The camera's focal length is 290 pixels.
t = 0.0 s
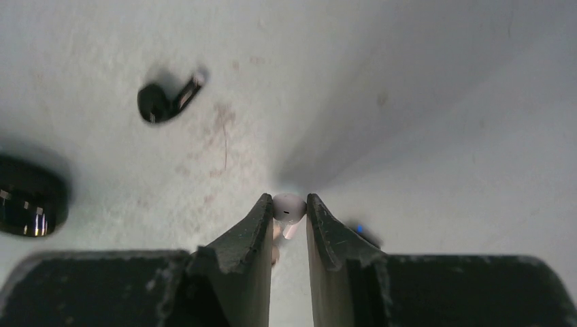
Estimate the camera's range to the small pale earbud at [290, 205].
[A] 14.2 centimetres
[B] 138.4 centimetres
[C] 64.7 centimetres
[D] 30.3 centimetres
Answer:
A
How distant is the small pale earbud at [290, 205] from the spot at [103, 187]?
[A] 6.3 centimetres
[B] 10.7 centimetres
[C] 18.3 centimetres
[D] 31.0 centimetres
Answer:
B
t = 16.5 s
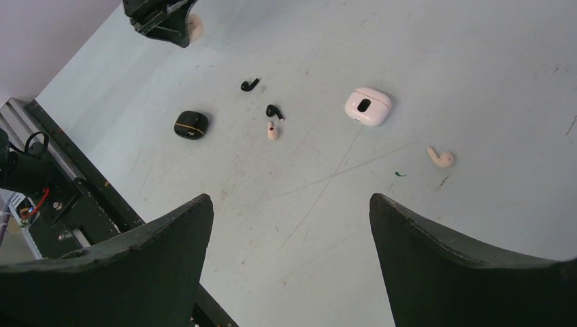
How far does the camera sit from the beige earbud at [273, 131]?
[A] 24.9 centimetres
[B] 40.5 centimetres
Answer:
B
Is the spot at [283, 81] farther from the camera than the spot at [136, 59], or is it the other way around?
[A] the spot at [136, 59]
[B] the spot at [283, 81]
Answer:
A
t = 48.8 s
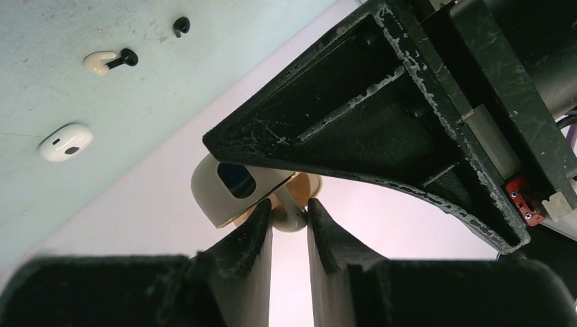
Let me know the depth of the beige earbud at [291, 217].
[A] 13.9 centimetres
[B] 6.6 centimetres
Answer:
A
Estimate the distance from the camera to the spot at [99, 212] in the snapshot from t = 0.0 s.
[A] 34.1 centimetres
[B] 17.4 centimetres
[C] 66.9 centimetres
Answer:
B
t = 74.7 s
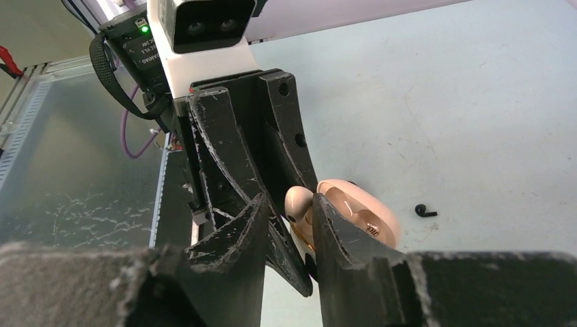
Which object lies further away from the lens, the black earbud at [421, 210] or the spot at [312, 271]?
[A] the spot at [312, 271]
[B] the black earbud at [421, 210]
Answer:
B
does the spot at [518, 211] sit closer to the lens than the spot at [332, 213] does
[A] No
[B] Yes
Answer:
A
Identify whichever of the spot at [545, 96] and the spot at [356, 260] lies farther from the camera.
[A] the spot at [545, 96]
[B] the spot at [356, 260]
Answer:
A
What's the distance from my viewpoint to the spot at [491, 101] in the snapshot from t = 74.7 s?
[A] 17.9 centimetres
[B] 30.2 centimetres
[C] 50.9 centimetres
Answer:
C
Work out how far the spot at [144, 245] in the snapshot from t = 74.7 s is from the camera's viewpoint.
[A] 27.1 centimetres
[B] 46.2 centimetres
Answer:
B
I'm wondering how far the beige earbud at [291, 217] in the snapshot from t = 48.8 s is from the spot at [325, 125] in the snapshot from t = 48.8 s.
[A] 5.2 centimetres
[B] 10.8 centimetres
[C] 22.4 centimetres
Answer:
A
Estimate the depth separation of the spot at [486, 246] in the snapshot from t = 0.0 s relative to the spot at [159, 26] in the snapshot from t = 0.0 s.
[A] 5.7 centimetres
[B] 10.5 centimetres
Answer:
A
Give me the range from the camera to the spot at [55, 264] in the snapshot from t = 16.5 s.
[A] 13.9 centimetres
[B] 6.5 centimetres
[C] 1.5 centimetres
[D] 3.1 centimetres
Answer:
B
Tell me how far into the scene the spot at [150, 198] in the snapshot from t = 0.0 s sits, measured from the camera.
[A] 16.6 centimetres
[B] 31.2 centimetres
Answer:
A
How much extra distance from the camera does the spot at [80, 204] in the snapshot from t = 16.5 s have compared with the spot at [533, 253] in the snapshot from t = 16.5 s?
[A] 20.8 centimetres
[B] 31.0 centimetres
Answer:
A
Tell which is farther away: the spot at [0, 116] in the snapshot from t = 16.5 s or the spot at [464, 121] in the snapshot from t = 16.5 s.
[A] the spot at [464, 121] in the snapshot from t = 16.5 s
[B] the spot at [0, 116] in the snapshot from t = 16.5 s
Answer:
B
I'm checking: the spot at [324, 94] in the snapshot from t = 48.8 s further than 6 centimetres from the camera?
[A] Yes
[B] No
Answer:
A
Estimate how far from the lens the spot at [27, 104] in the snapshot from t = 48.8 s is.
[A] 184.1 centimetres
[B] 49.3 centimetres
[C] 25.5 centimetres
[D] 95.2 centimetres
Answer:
C
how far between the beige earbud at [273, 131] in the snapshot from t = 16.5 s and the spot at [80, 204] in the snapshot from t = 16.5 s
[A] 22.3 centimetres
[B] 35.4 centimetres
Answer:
B
